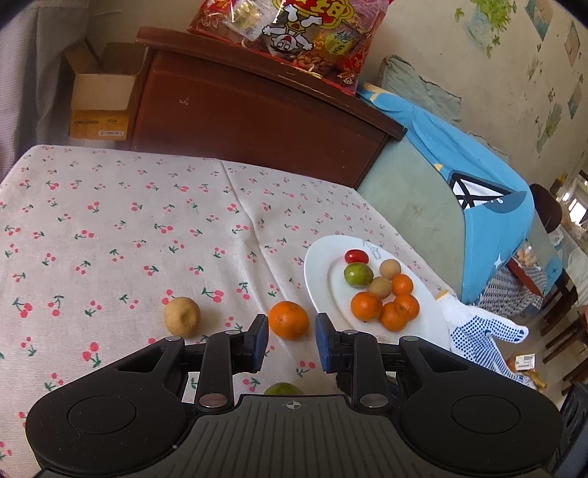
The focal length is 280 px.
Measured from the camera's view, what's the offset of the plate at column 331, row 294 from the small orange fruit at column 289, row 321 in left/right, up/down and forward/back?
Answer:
Right by 4 cm; up by 1 cm; forward by 7 cm
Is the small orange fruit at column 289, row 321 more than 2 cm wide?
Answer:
Yes
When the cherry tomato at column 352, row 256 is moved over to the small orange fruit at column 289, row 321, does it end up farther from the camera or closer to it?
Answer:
Closer
